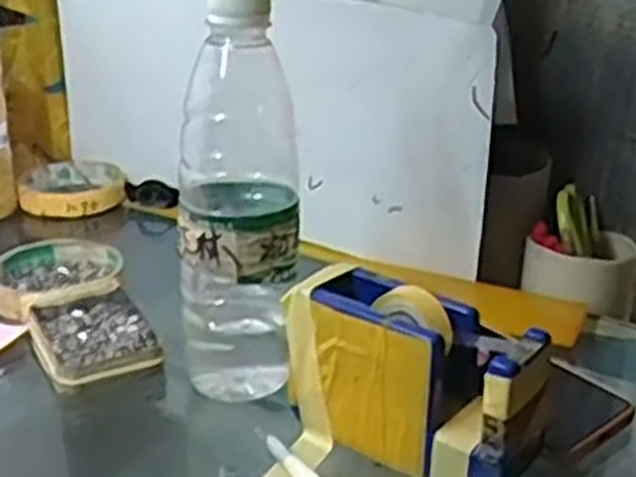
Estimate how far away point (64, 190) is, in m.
0.778
